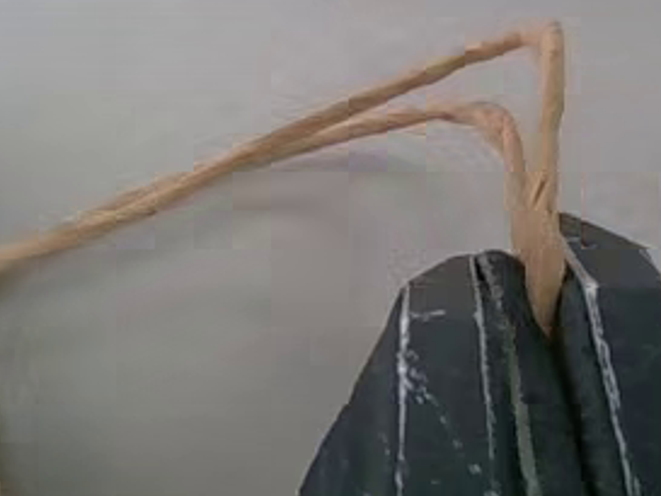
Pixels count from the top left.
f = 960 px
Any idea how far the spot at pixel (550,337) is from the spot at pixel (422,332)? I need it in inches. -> 0.4 inches
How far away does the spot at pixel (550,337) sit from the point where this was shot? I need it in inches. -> 2.9 inches
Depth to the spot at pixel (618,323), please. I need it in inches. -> 2.7 inches
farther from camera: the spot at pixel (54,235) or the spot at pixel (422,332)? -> the spot at pixel (54,235)
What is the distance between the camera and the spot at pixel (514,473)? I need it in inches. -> 2.4 inches
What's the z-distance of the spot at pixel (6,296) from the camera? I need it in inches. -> 5.0 inches
